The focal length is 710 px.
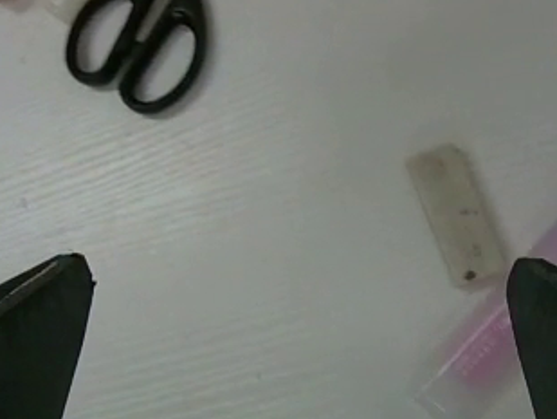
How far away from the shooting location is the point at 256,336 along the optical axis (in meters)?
0.291

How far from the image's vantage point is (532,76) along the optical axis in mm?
280

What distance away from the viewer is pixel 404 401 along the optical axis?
0.276 meters

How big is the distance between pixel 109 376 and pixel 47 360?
0.586 ft

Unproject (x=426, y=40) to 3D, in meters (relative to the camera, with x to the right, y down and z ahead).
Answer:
(0.061, -0.070, 0.290)

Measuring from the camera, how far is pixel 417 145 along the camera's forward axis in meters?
0.286

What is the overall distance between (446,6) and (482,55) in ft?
0.085

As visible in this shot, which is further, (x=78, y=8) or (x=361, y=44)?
(x=78, y=8)

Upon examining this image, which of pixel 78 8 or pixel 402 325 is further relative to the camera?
pixel 78 8

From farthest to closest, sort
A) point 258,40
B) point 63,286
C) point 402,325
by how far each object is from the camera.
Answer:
point 258,40 > point 402,325 > point 63,286

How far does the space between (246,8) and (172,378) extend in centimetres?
16.0

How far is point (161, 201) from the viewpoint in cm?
30.6

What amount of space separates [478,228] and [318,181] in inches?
2.64

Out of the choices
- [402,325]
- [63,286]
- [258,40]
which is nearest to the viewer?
[63,286]

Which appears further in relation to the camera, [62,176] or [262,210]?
[62,176]

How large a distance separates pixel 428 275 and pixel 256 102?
0.101m

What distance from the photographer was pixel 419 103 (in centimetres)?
28.8

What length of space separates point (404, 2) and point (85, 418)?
0.219 m

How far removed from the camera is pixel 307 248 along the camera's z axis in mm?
291

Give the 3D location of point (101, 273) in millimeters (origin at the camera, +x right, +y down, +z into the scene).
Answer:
(-76, 27, 308)

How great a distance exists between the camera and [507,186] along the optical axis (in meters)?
0.277

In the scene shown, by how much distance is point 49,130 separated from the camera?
32.1 cm

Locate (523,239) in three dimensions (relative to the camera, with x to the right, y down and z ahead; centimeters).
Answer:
(9.5, 1.1, 27.4)
